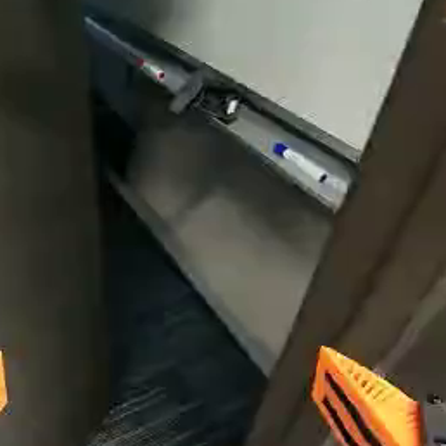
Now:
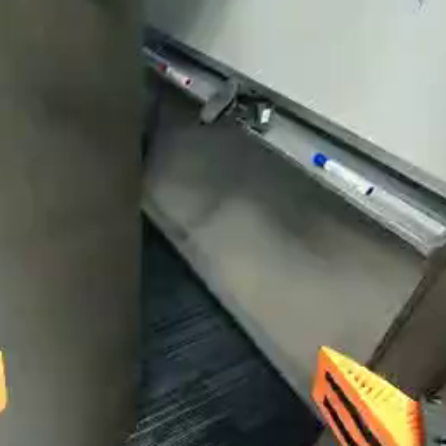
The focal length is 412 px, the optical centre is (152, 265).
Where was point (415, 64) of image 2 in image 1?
[361, 54]
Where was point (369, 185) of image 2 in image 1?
[322, 173]
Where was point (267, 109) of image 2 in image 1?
[233, 101]
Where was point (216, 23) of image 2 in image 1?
[187, 18]
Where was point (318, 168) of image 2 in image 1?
[277, 156]
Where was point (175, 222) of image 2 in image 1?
[160, 215]
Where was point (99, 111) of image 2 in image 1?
[43, 96]
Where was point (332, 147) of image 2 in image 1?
[293, 137]
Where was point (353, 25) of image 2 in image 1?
[306, 17]
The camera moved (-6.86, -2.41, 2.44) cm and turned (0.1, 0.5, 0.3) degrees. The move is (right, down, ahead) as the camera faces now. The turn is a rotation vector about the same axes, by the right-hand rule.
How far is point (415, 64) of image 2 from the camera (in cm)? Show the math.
In image 1: (361, 54)
Lens distortion: small
Corrected for the turn = (361, 54) rotated by (-0.1, -0.5, -0.3) degrees = (355, 55)
Disparity in x = 355 − 415 = -60 px
Pixels from centre = 355 − 152 = 203 px
Depth = (focal length × move right − pixels from centre × move ahead) / disparity = (412 × (-6.86) − 203 × 2.44) / (-60) = (-2826.32 − 495.32) / (-60) = -3321.64 / (-60) = 55.4 cm
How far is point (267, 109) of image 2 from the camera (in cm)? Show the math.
In image 1: (233, 101)
Lens distortion: small
Corrected for the turn = (233, 101) rotated by (-0.1, -0.5, -0.3) degrees = (228, 102)
Disparity in x = 228 − 267 = -39 px
Pixels from centre = 228 − 152 = 76 px
Depth = (focal length × move right − pixels from centre × move ahead) / disparity = (412 × (-6.86) − 76 × 2.44) / (-39) = (-2826.32 − 185.44) / (-39) = -3011.76 / (-39) = 77.2 cm
